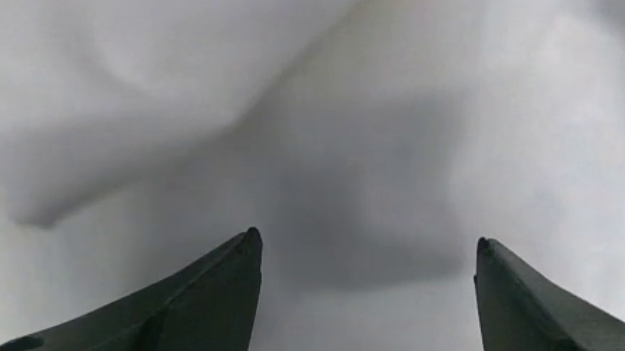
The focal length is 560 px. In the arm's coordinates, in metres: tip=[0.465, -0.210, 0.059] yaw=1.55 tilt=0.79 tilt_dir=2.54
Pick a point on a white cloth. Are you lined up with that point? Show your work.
White cloth: pixel (371, 51)
Spot straight below the gripper: (317, 211)
Error right in the picture ≈ 0.017 m
Error up in the picture ≈ 0.050 m
Picture right, in the arm's axes = (cos(yaw), sin(yaw)) = (cos(1.55), sin(1.55)) = (0.021, 1.000)
Picture up, in the arm's axes = (-sin(yaw), cos(yaw)) = (-1.000, 0.021)
Move = error right * picture right + error up * picture up = 0.017 * (0.021, 1.000) + 0.050 * (-1.000, 0.021) = (-0.050, 0.018) m
Goal = tip + move = (0.465, -0.210) + (-0.050, 0.018) = (0.415, -0.192) m
Length of the move = sqrt((-0.050)^2 + 0.018^2) = 0.053 m
Lined up (within 0.02 m)? 0.053 >= 0.02, so no
